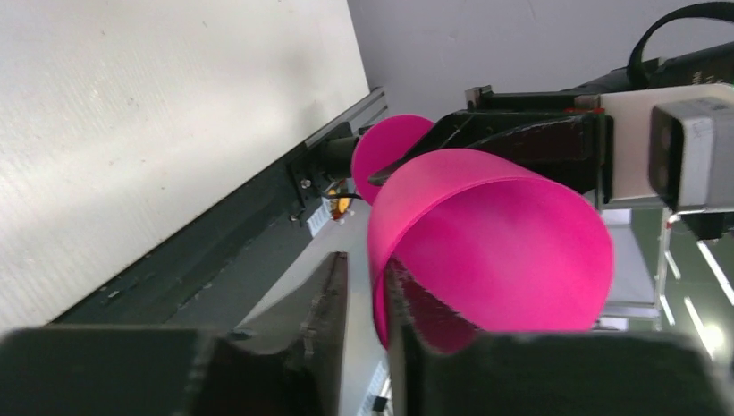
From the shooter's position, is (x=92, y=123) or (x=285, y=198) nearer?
(x=92, y=123)

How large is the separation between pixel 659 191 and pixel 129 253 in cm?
37.2

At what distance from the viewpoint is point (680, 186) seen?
0.540 ft

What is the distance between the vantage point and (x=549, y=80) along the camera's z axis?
2.388 ft

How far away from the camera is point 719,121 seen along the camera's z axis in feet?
0.497

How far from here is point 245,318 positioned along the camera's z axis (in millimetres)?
444

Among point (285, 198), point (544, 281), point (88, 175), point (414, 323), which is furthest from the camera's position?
point (285, 198)

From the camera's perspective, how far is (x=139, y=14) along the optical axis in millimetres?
342

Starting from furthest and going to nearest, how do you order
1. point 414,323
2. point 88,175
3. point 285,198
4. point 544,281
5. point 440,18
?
point 440,18, point 285,198, point 88,175, point 544,281, point 414,323

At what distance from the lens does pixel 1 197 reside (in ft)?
0.819

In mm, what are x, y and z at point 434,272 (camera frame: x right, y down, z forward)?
(31, 29, 175)

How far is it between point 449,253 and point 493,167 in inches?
2.28

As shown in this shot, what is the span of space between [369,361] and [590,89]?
0.623m

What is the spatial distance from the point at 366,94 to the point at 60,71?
551mm

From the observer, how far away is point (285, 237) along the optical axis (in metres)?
0.517

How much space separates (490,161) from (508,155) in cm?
8.8

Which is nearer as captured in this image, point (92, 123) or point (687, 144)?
point (687, 144)

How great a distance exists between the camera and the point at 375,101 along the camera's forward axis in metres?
0.808

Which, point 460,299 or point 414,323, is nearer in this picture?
point 414,323

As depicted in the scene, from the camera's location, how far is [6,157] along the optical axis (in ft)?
0.830

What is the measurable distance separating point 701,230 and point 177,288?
38.7 centimetres

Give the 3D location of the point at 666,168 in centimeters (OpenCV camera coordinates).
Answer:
(13.8, -1.8, 17.7)

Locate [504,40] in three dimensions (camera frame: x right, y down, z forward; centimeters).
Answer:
(25.6, -31.1, 71.9)
